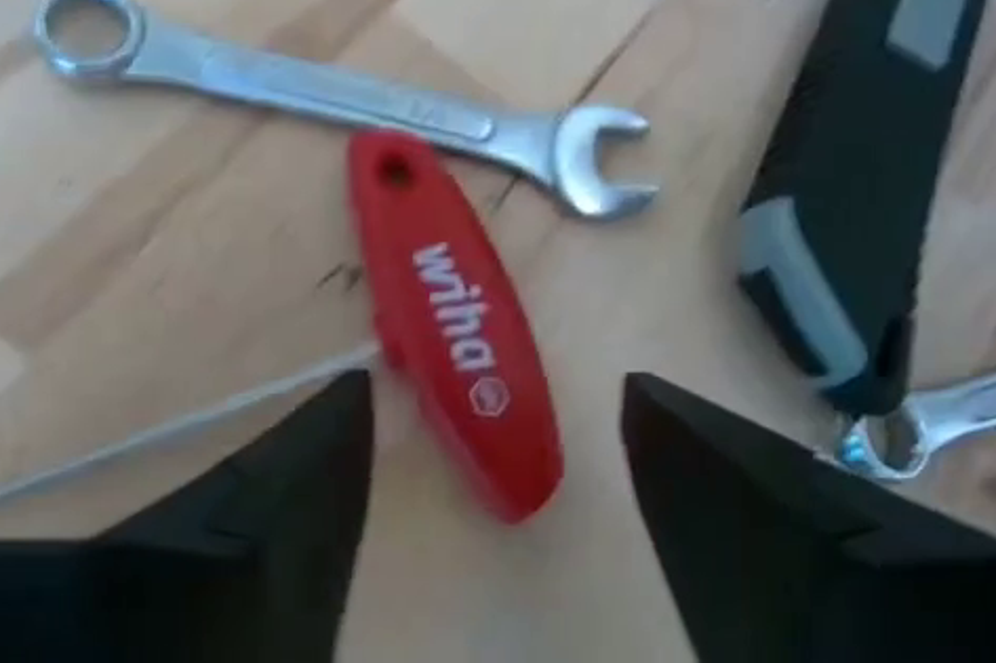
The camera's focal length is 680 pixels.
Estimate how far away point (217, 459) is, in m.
0.12
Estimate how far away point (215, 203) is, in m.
0.14
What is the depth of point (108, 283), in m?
0.13
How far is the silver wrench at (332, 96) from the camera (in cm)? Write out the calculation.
True size ≈ 11.8 cm
Endpoints: (35, 25), (600, 161)
Size in the image = sqrt((600 - 35)^2 + (161 - 25)^2) = 581 px
Depth = focal length * true size / size in the image = 680 * 11.8 / 581 = 13.8 cm
